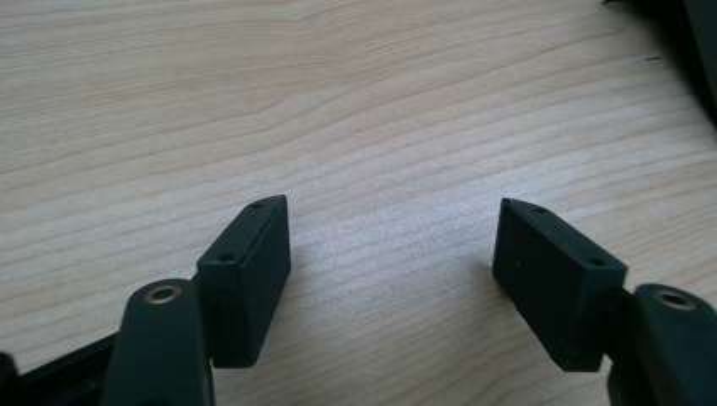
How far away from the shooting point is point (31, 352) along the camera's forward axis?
0.314ft

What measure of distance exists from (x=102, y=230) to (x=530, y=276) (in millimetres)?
122

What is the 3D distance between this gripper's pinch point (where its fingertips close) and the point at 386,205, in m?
0.009

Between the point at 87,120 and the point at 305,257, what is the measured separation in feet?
0.328

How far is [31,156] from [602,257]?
0.171 m

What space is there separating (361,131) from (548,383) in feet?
0.317

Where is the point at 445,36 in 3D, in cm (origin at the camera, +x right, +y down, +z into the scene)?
(3.8, -7.4, 16.2)

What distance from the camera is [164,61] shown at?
15.1cm

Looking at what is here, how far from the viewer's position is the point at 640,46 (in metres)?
0.160

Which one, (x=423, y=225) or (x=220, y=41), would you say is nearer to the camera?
(x=423, y=225)

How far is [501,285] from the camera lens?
0.104m

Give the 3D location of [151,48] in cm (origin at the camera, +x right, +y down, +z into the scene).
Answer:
(-8.9, -6.6, 15.6)

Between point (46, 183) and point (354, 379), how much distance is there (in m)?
0.119

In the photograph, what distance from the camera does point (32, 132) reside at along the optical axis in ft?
0.433

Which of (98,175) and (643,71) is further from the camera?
(643,71)

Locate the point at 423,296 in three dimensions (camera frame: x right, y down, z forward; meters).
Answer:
(0.019, 0.027, 0.105)

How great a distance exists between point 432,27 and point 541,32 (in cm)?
5.0

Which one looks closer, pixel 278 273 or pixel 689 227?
pixel 278 273

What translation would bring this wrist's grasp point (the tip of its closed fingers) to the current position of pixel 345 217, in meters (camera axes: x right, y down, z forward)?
(-0.014, -0.003, 0.004)

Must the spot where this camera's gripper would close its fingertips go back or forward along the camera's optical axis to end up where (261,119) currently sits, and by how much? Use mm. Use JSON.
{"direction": "forward", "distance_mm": 23}

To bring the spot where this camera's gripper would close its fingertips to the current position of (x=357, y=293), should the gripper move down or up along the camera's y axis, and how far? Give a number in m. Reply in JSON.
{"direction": "down", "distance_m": 0.018}

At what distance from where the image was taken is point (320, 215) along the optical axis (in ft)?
0.386

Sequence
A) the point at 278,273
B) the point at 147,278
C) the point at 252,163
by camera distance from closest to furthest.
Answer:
the point at 278,273 → the point at 147,278 → the point at 252,163

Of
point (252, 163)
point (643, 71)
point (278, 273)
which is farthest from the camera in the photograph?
point (643, 71)

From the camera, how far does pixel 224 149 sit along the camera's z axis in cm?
13.0

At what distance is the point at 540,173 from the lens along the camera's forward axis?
0.127 meters

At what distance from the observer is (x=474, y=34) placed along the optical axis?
0.163 m
